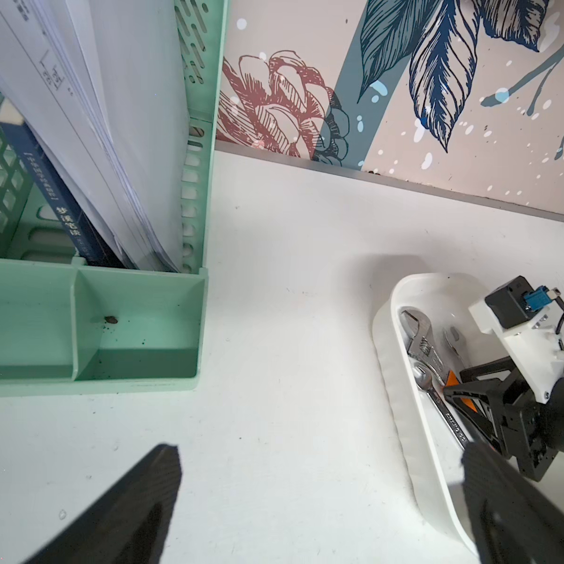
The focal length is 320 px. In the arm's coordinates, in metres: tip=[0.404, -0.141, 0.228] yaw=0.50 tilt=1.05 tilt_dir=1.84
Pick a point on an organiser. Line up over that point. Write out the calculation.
Organiser: pixel (0, 318)
Going straight down, the gripper lands at: (229, 468)
Error right in the image ~ -0.183 m
Error up in the image ~ 0.090 m
Image right, in the arm's axes = (cos(yaw), sin(yaw)) = (cos(0.50), sin(0.50)) = (0.878, 0.479)
Image up, in the arm's axes = (-sin(yaw), cos(yaw)) = (-0.479, 0.878)
Move = error right * image right + error up * image up = -0.183 * (0.878, 0.479) + 0.090 * (-0.479, 0.878) = (-0.204, -0.009) m
Goal = tip + move = (0.404, -0.141) + (-0.204, -0.009) = (0.200, -0.150) m
Distance to move = sqrt((-0.204)**2 + (-0.009)**2) = 0.204 m
Already lined up (within 0.02 m)? 0.204 >= 0.02, so no
